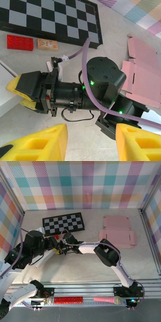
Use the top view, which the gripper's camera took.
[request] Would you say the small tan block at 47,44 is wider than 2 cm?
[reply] Yes.
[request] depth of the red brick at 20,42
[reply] Approx. 34.8 cm.
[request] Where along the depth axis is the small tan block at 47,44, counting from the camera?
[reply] Approx. 39.6 cm.
